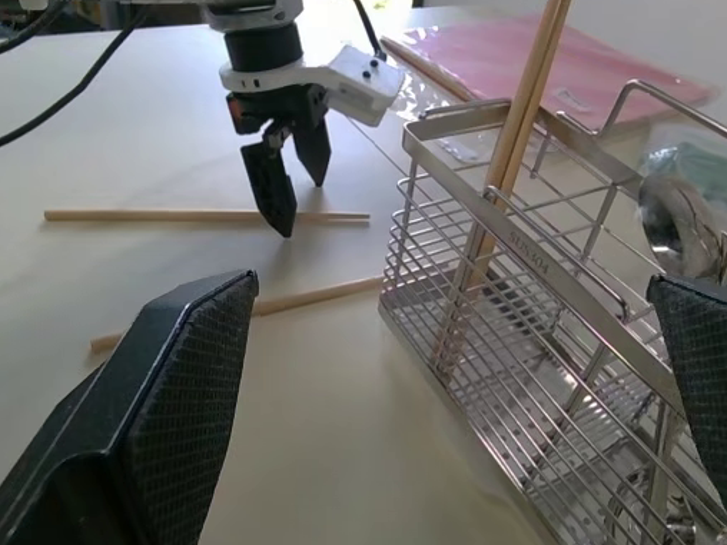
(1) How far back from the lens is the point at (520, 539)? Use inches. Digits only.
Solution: 10.6
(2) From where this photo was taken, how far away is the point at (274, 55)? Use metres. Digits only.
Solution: 0.342
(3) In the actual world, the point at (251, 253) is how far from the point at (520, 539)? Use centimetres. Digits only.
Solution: 24.6
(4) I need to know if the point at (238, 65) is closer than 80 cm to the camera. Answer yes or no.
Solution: Yes.
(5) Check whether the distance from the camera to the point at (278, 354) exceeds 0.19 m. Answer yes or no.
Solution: Yes.
